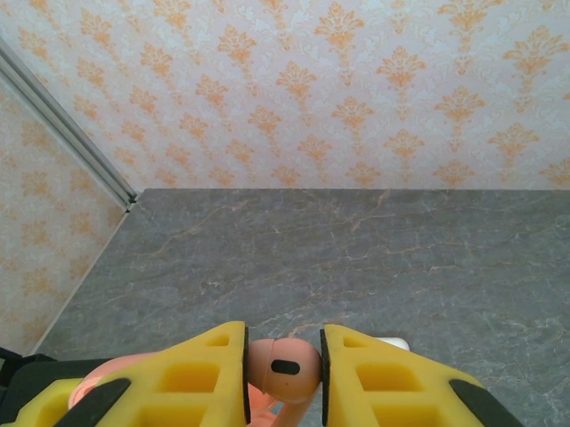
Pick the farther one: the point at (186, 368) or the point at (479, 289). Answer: the point at (479, 289)
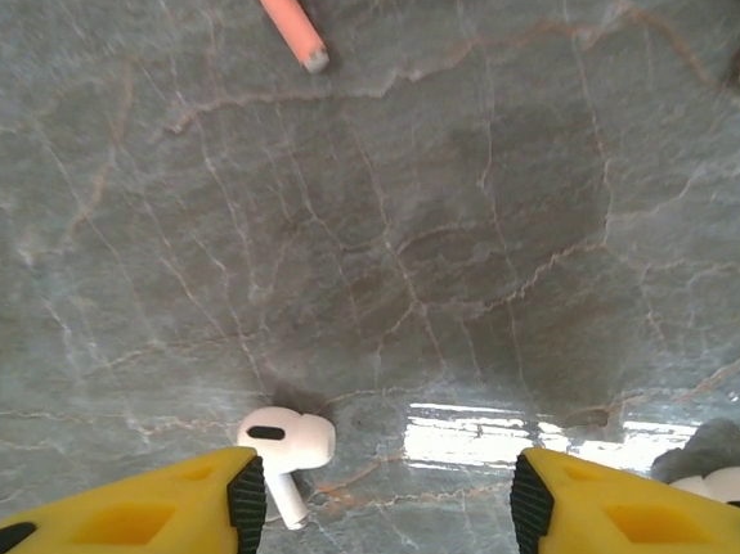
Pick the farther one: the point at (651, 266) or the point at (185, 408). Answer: the point at (185, 408)
